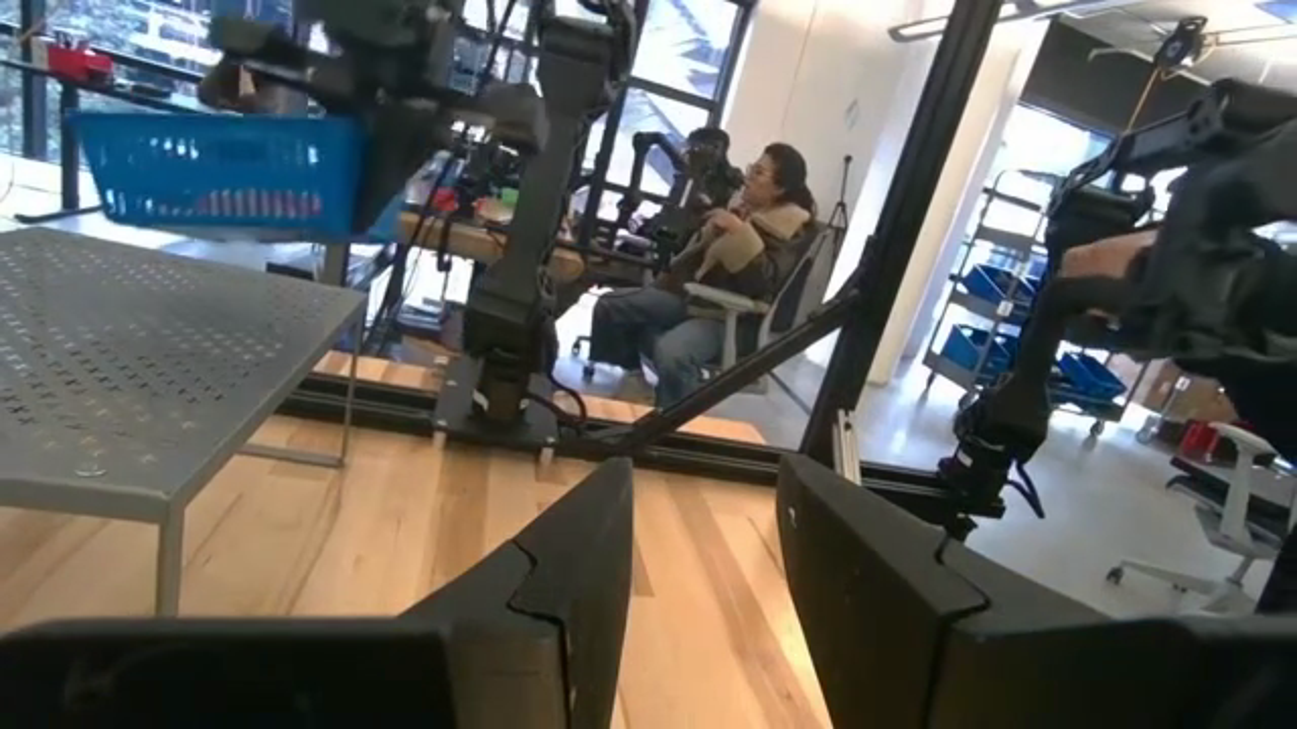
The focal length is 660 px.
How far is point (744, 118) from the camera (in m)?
4.089
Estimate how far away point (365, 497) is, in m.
0.531
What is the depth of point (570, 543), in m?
0.073
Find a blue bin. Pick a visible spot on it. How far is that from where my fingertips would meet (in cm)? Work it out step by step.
Where the fingertips would meet: at (713, 485), depth: about 11.0 cm
Blue bin: at (195, 171), depth: about 34.8 cm
Ahead = object depth - fingertip depth = 34.8 - 11.0 = 23.8 cm
Right of the fingertips: about -25.5 cm
Down from the fingertips: about -12.6 cm
Straight-line distance = sqrt(ahead^2 + right^2 + down^2) = sqrt(23.8^2 + (-25.5)^2 + (-12.6)^2) = 37.1 cm
